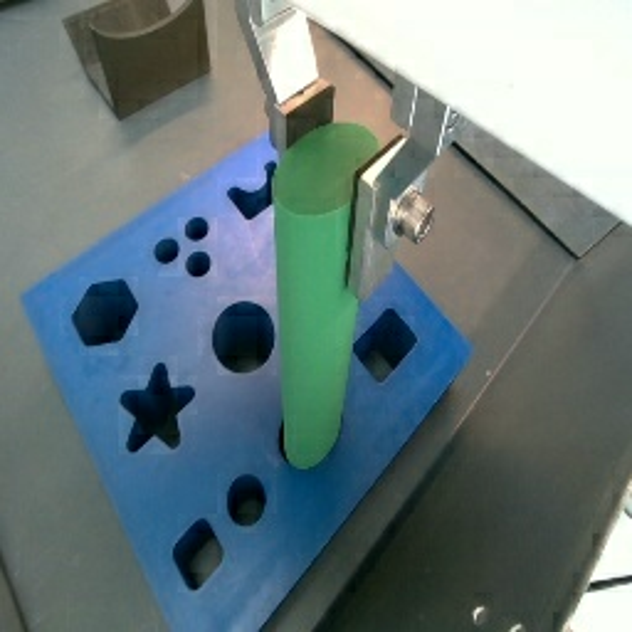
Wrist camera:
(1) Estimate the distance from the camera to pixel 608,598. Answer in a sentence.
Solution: It's 11.0 inches away.
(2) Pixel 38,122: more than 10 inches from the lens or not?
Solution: yes
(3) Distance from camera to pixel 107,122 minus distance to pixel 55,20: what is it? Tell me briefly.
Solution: Estimated -2.6 inches.
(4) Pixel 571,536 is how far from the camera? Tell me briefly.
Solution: About 5.8 inches.
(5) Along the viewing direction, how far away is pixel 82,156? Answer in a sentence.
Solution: Pixel 82,156 sits about 15.4 inches away.
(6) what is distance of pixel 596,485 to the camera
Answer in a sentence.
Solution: That's 6.2 inches.
